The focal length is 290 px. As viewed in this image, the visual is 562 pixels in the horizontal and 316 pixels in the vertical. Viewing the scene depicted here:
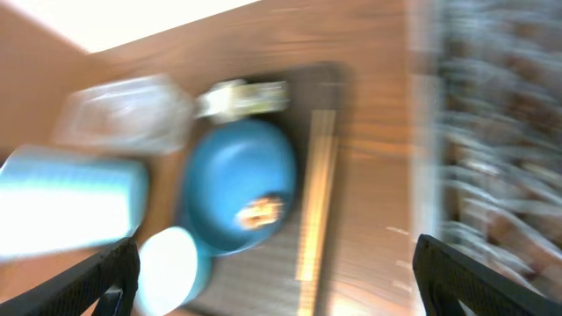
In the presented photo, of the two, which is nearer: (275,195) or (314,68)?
(275,195)

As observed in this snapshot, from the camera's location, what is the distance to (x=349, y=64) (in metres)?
0.438

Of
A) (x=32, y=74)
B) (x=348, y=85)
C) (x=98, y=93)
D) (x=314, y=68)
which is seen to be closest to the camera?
(x=348, y=85)

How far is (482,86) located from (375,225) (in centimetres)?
20.0

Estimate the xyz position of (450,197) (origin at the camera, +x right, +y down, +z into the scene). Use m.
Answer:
(0.186, 0.044, 0.307)

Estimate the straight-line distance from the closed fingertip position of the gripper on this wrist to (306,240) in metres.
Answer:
0.297

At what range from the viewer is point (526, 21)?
0.315m

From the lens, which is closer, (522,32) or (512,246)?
(512,246)

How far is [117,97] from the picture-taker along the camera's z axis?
670mm

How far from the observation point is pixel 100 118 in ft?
2.358

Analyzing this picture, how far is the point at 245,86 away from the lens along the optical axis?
50.9cm

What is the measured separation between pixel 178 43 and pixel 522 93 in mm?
690

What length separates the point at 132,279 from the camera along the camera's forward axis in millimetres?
91

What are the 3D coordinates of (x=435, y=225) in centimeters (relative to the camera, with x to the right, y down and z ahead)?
(16.9, 7.4, 30.4)

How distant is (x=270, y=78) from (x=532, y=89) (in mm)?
356

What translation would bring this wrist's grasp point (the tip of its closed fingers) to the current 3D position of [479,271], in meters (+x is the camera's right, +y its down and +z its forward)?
(0.051, -0.006, -0.024)

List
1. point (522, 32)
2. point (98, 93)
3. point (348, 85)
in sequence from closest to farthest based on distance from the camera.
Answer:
point (522, 32), point (348, 85), point (98, 93)

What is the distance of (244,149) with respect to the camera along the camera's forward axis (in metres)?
0.475

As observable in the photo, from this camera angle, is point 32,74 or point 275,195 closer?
point 275,195

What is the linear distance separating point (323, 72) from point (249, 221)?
0.842 ft

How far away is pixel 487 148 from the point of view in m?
0.299

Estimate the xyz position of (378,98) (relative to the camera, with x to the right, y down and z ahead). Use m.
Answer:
(0.139, -0.081, 0.396)

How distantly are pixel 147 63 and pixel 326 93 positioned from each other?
0.556m

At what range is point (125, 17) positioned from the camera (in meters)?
0.748

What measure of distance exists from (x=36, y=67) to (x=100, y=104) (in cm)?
32.2

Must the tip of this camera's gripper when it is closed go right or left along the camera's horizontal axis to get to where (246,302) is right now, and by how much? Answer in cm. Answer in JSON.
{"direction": "left", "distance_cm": 4.5}

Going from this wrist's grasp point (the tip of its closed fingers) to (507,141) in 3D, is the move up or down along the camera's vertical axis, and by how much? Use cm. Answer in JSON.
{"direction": "up", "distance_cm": 5.0}
